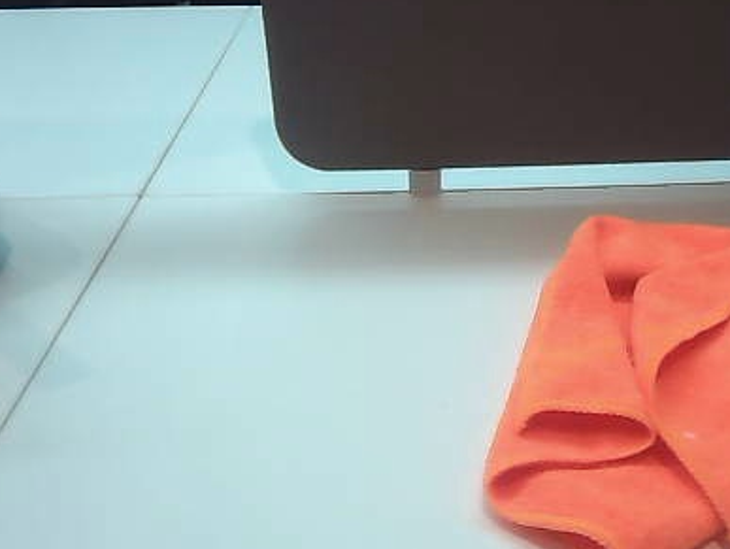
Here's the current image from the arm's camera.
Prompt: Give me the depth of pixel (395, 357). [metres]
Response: Approx. 0.430 m

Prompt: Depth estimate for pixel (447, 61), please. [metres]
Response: Approx. 0.571 m

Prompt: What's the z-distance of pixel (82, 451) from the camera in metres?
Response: Approx. 0.376 m

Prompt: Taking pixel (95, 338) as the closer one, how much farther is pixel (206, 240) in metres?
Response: Approx. 0.105 m

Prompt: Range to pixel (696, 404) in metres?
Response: Approx. 0.355 m

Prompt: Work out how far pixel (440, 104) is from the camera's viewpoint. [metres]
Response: Approx. 0.585 m

